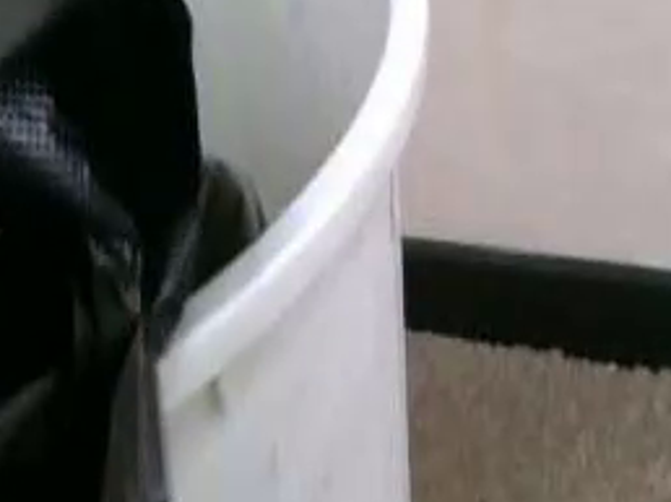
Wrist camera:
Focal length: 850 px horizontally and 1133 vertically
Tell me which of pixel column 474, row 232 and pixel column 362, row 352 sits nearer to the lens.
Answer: Should be pixel column 362, row 352.
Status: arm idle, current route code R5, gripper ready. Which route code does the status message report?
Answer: The route code is R5.
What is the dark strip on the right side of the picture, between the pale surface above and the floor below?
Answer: It is a baseboard running along the bottom of the wall.
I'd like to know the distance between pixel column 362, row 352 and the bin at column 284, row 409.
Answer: approx 31 millimeters
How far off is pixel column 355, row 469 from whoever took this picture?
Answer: Maybe 236 millimeters.
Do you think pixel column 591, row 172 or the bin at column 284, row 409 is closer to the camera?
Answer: The bin at column 284, row 409 is closer.
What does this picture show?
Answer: It shows a close-up of a white trash bin holding a black plastic bag, on a carpeted floor beside a wall.
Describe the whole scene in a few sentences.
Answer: A white bin with a rounded rim stands close to the camera, with a black plastic bag bunched up inside it and over its edge. Behind it are a pale wall with a dark baseboard and a brownish-grey carpet.
